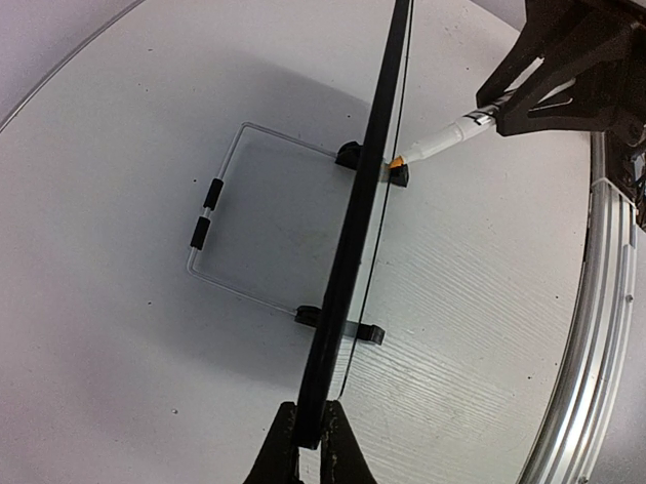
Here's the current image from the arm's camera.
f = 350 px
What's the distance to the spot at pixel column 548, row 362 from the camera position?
12.3 in
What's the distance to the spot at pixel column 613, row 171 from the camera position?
16.5 in
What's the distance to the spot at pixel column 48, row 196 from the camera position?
10.8 in
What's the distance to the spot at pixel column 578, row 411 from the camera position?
11.4 in
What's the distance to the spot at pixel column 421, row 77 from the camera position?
16.0 in
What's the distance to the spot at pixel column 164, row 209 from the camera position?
11.6 in
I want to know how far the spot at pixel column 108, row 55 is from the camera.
13.4 in
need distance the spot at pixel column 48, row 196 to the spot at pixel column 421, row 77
18.0 in
